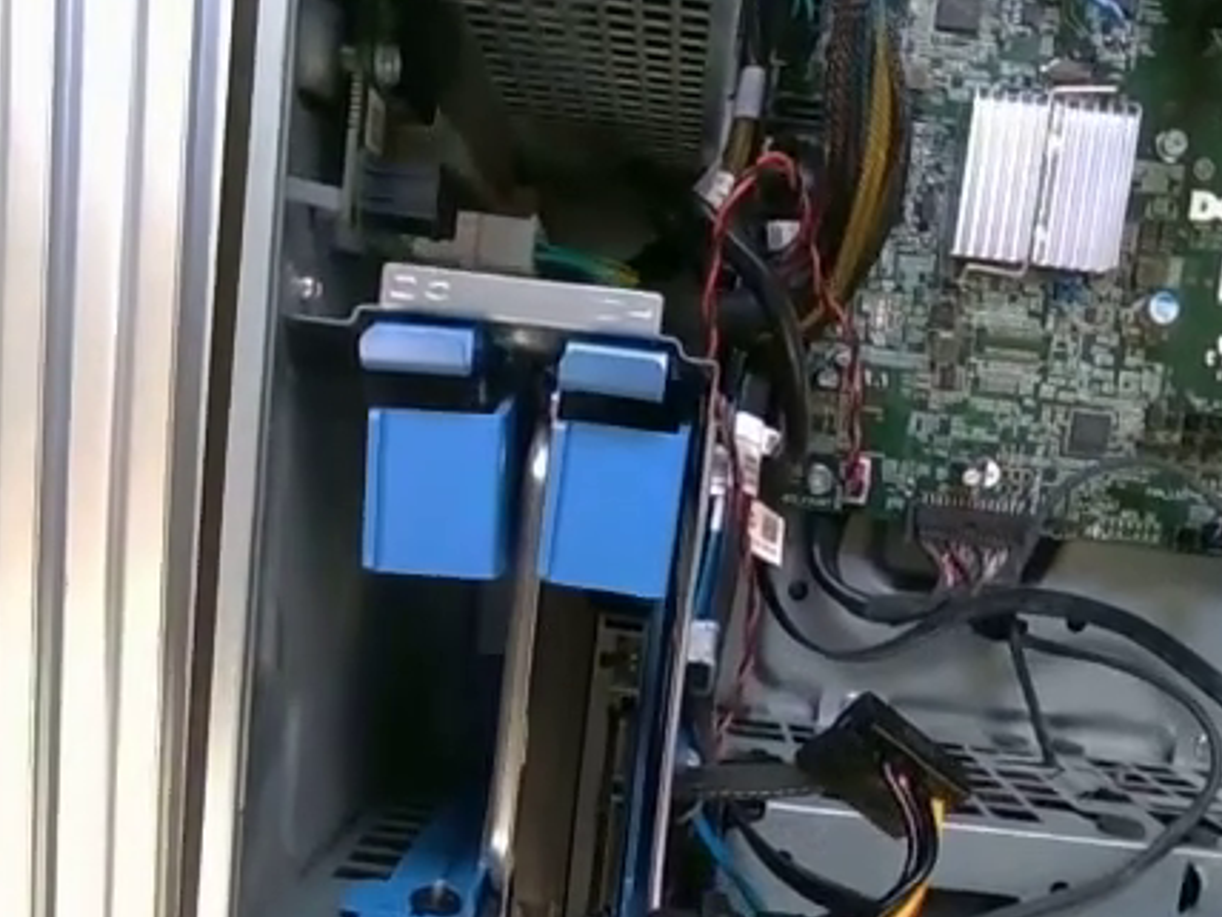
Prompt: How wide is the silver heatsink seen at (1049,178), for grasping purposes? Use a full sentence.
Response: Width-wise, the silver heatsink seen at (1049,178) comes in at 1.7 inches.

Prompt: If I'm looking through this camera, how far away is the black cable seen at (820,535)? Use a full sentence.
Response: Along the camera's viewing axis, the black cable seen at (820,535) is 12.6 inches out.

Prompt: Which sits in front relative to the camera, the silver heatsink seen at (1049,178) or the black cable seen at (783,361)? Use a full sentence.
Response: Of the two, the silver heatsink seen at (1049,178) and the black cable seen at (783,361), the one nearest the camera is the black cable.

